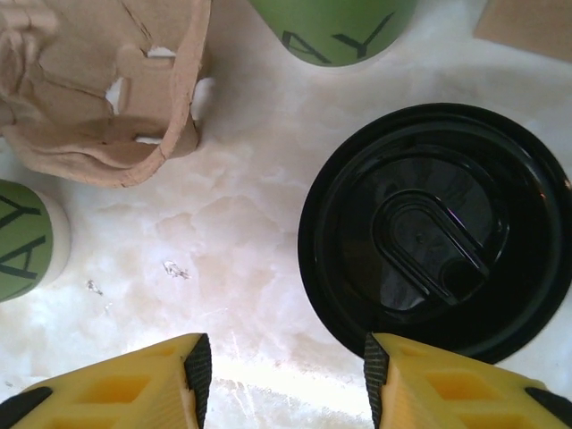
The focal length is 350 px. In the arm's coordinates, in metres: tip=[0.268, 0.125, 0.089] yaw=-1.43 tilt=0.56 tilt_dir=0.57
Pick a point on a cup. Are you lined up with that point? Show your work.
Cup: pixel (331, 33)
Spot straight below the gripper: (315, 316)
Error right in the picture ≈ 0.009 m
Error up in the picture ≈ 0.103 m
Picture right, in the arm's axes = (cos(yaw), sin(yaw)) = (cos(-1.43), sin(-1.43)) = (0.140, -0.990)
Picture up, in the arm's axes = (-sin(yaw), cos(yaw)) = (0.990, 0.140)
Move = error right × picture right + error up × picture up = 0.009 × (0.140, -0.990) + 0.103 × (0.990, 0.140) = (0.103, 0.006) m
New position = tip + move = (0.268, 0.125) + (0.103, 0.006) = (0.371, 0.131) m
Distance to move = √(0.103² + 0.006²) = 0.103 m
Lined up (within 0.02 m)? 0.103 ≥ 0.02, so no
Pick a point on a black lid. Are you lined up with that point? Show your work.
Black lid: pixel (435, 236)
Spot straight below the gripper: (315, 316)
Error right in the picture ≈ 0.046 m
Error up in the picture ≈ 0.031 m
Picture right, in the arm's axes = (cos(yaw), sin(yaw)) = (cos(-1.43), sin(-1.43)) = (0.140, -0.990)
Picture up, in the arm's axes = (-sin(yaw), cos(yaw)) = (0.990, 0.140)
Move = error right × picture right + error up × picture up = 0.046 × (0.140, -0.990) + 0.031 × (0.990, 0.140) = (0.037, -0.041) m
New position = tip + move = (0.268, 0.125) + (0.037, -0.041) = (0.305, 0.084) m
Distance to move = √(0.037² + (-0.041)²) = 0.055 m
Lined up (within 0.02 m)? 0.055 ≥ 0.02, so no
